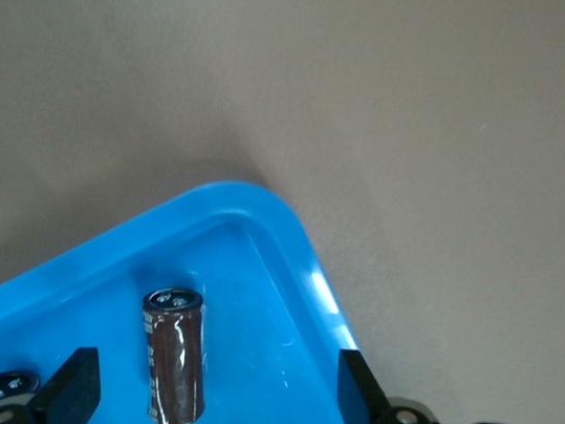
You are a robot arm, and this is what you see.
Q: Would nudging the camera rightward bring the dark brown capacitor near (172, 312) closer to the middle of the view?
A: no
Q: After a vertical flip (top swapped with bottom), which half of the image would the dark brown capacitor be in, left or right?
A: left
